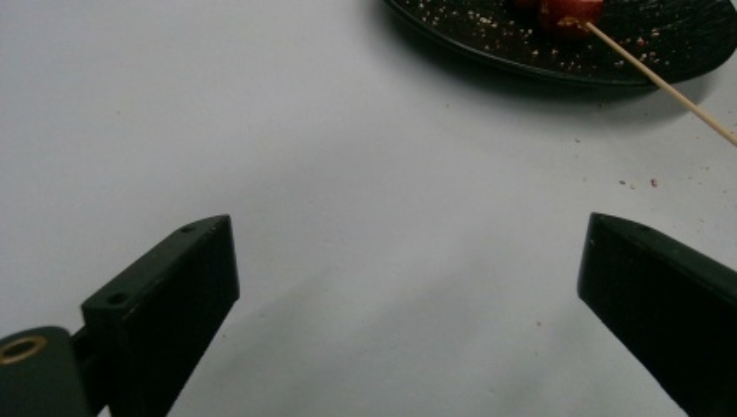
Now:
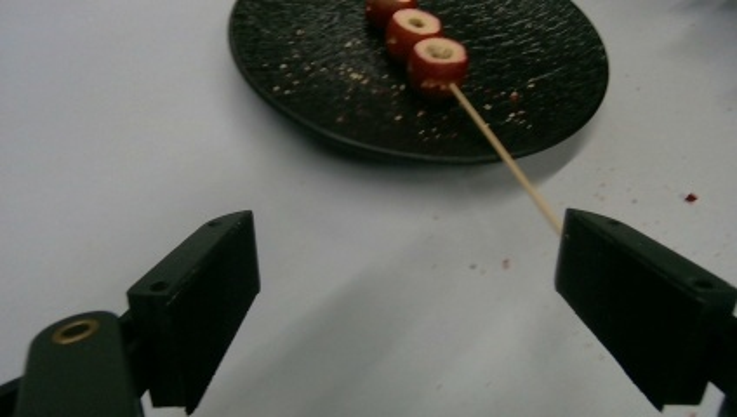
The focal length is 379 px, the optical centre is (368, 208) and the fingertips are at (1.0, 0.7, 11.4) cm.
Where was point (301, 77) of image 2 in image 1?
[437, 15]
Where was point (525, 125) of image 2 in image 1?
[663, 62]
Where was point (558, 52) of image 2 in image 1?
[679, 7]
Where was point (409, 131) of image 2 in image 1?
[548, 61]
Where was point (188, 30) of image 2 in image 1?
out of view
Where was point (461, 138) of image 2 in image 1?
[602, 69]
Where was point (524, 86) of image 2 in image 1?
[648, 34]
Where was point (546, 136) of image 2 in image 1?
[689, 69]
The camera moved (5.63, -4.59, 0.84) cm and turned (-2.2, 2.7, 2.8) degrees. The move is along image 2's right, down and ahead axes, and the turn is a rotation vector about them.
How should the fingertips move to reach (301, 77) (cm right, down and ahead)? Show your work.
In image 1: (437, 15)
Lens distortion: small
Without the rotation = (437, 15) rotated by (2.2, -2.7, -2.8) degrees = (410, -5)
Parallax in x = 410 - 301 = 109 px
Pixels from centre = 410 - 368 = 42 px
Depth = (focal length · move right - pixels from centre · move ahead) / parallax = (379 · 5.63 - 42 · 0.84) / 109 = (2133.77 - 35.28) / 109 = 2098.49 / 109 = 19.3 cm
Right of the camera = (x - centre x) · depth / focal length = (301 - 368) · 19.3 / 379 = -3.4 cm
Down from the camera = (y - centre y) · depth / focal length = (77 - 208) · 19.3 / 379 = -6.7 cm
From the fingertips = (right, down, depth) - fingertips = (-3.4, -6.7, 19.3) - (1.0, 0.7, 11.4) = (-4.4, -7.4, 7.9) cm
Is that point where the fingertips would close? no
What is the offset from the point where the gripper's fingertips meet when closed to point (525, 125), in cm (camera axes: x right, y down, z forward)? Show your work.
In image 1: (663, 62)
Lens distortion: small
Without the rotation = (663, 62) rotated by (2.2, -2.7, -2.8) degrees = (632, 37)
Parallax in x = 632 - 525 = 107 px
Pixels from centre = 632 - 368 = 264 px
Depth = (focal length · move right - pixels from centre · move ahead) / parallax = (379 · 5.63 - 264 · 0.84) / 107 = (2133.77 - 221.76) / 107 = 1912.01 / 107 = 17.9 cm
Right of the camera = (x - centre x) · depth / focal length = (525 - 368) · 17.9 / 379 = 7.4 cm
Down from the camera = (y - centre y) · depth / focal length = (125 - 208) · 17.9 / 379 = -3.9 cm
From the fingertips = (right, down, depth) - fingertips = (7.4, -3.9, 17.9) - (1.0, 0.7, 11.4) = (6.4, -4.6, 6.5) cm
Is that point where the fingertips would close? no
